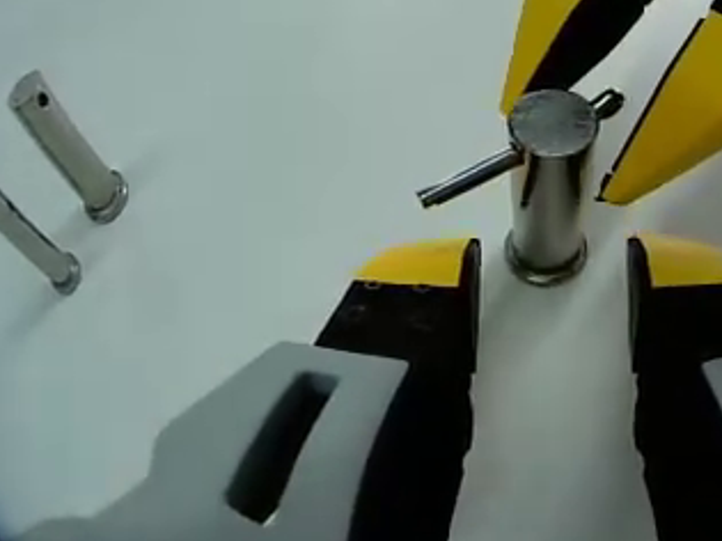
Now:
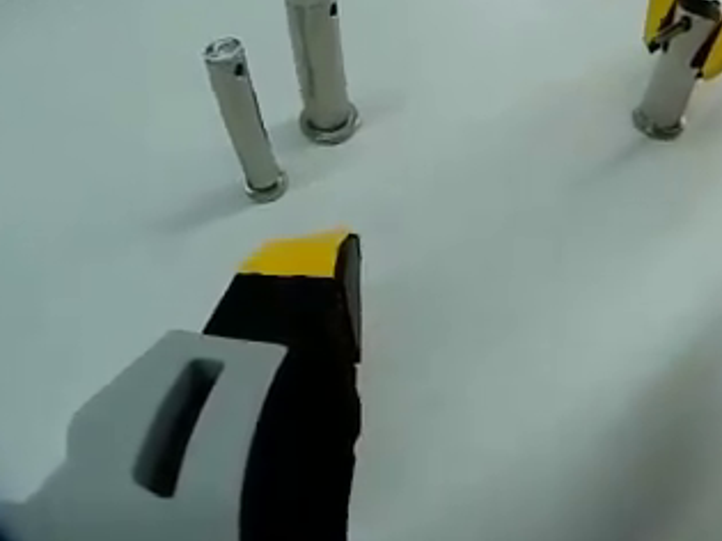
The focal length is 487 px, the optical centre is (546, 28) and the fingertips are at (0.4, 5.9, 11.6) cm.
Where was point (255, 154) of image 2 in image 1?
[40, 253]
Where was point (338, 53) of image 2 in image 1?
[76, 137]
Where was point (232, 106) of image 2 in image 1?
out of view
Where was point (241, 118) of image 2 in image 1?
[11, 226]
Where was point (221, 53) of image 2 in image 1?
out of view
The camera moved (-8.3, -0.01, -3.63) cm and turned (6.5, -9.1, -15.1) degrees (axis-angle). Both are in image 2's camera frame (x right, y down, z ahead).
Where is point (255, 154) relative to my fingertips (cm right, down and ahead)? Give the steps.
In image 1: (40, 253)
Lens distortion: too large to triangulate
Depth by eye ≈ 14.2 cm
Right of the camera ≈ -10.0 cm
Down from the camera ≈ 4.3 cm
Offset = (right, down, depth) − fingertips = (-10.0, 4.3, 14.2) − (0.4, 5.9, 11.6) = (-10.4, -1.6, 2.6) cm
If I closed now, would that point be between the fingertips? no
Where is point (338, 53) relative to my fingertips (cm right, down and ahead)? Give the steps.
In image 1: (76, 137)
Lens distortion: too large to triangulate
Depth by eye ≈ 16.9 cm
Right of the camera ≈ -7.7 cm
Down from the camera ≈ 0.9 cm
Offset = (right, down, depth) − fingertips = (-7.7, 0.9, 16.9) − (0.4, 5.9, 11.6) = (-8.1, -5.0, 5.3) cm
If I closed now, would that point be between the fingertips? no
